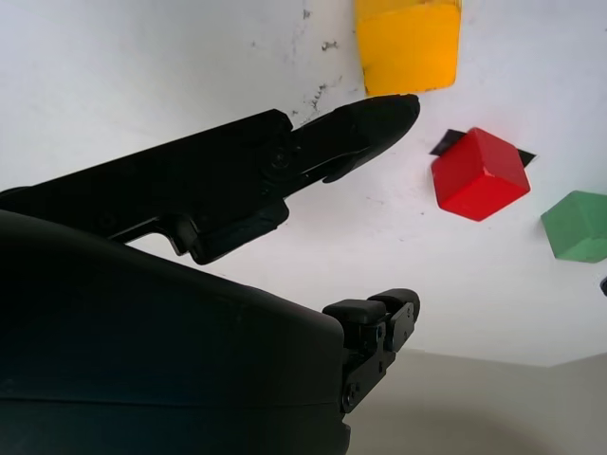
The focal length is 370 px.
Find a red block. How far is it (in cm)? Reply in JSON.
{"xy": [479, 175], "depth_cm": 26.0}
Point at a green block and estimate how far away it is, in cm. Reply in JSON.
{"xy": [576, 222], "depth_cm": 33.8}
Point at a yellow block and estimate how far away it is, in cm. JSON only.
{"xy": [408, 37], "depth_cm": 17.1}
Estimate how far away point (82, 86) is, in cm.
26.7
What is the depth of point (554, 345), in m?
0.805
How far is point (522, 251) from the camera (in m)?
0.446
